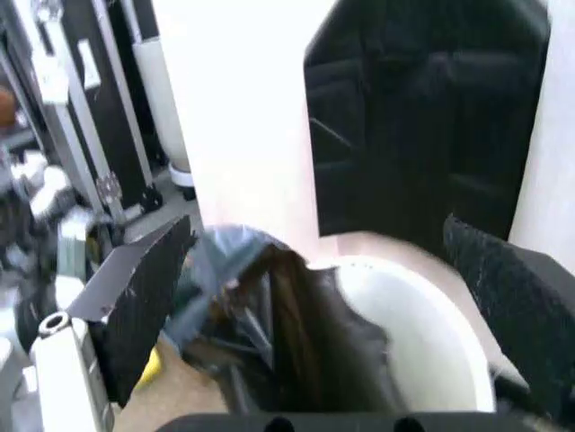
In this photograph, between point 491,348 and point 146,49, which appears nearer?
point 491,348

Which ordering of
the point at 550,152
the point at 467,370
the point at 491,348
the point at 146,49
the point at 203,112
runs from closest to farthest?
the point at 467,370 → the point at 550,152 → the point at 491,348 → the point at 203,112 → the point at 146,49

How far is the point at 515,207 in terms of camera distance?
36.3 cm

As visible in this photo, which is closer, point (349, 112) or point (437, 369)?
point (437, 369)

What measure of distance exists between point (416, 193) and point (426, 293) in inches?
5.32

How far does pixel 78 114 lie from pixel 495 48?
45.90 inches

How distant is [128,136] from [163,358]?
0.720m

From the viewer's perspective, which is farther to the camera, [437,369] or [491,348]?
[491,348]

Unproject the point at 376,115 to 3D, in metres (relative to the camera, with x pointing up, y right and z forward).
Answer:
(0.113, 0.143, 0.441)

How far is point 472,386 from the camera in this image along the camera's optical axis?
0.284 meters

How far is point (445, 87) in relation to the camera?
37.4 cm

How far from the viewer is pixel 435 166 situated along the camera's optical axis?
41.5cm

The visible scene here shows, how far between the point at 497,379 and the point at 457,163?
12.68 inches

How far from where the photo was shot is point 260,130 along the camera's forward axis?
639 millimetres

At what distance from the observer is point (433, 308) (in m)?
0.353

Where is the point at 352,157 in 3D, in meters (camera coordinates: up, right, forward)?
(0.071, 0.117, 0.488)

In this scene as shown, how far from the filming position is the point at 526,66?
1.033 ft

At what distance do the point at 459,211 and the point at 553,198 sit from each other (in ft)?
0.361

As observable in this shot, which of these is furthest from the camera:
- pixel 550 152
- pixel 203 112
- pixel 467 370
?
pixel 203 112

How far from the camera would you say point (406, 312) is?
1.268 ft

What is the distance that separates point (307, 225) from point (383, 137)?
9.90 inches

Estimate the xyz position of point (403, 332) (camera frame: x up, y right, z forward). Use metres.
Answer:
(-0.120, 0.165, 0.396)

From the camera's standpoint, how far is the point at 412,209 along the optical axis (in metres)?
0.463
